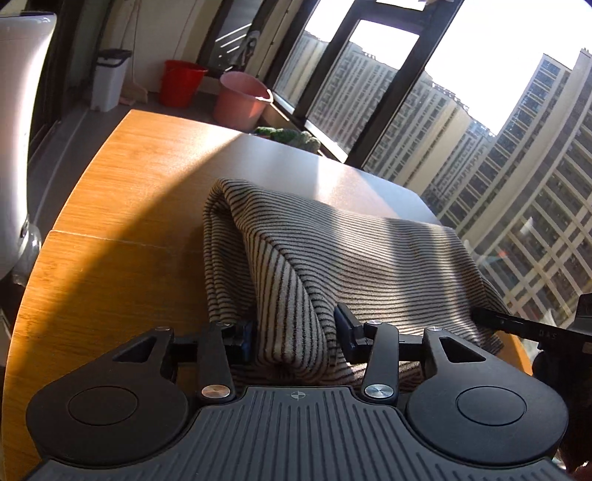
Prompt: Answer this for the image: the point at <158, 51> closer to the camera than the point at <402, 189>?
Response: No

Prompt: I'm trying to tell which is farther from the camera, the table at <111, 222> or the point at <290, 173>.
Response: Between the table at <111, 222> and the point at <290, 173>, the object deeper in the scene is the point at <290, 173>.

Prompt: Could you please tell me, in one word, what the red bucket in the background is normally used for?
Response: Carrying

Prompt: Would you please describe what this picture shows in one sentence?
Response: A black robotic gripper is at a folded, striped cloth on a sunlit wooden table, with buckets and large windows overlooking tall buildings in the background.

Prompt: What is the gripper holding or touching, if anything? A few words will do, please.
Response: A striped cloth

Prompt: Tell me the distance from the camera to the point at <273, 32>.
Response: Relative to the camera, the point at <273, 32> sits at a depth of 181cm.

